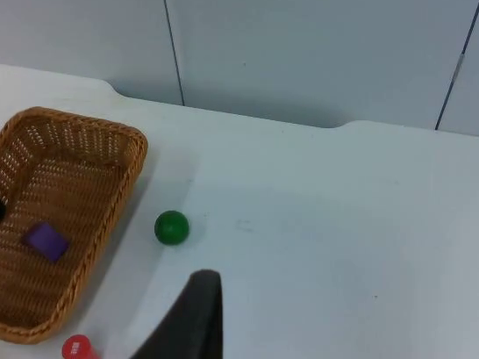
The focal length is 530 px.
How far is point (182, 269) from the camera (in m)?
0.67
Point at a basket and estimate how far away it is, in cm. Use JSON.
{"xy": [97, 202], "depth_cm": 73.1}
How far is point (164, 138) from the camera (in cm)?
81.1
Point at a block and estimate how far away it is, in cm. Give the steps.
Location: (46, 240)
Edges: (31, 229), (63, 255)
Apparent size = √((63 − 31)² + (255 − 229)²) = 41 px
Actual size ≈ 5.0 cm
Distance from the camera = focal length × actual size ÷ apparent size = 530 × 5.0 ÷ 41 = 64.6 cm
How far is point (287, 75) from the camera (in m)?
0.79
